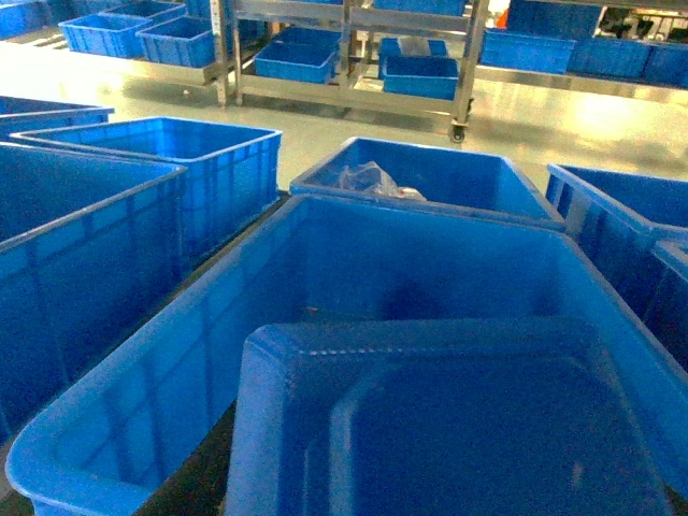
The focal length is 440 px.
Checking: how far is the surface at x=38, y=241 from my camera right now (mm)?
359 mm.
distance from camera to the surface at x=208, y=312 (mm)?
299 mm.
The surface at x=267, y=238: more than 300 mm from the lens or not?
Yes.
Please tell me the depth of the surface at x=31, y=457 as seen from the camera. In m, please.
0.165 m.
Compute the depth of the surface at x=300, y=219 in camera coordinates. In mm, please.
512 mm.
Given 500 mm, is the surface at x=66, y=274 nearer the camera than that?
Yes.
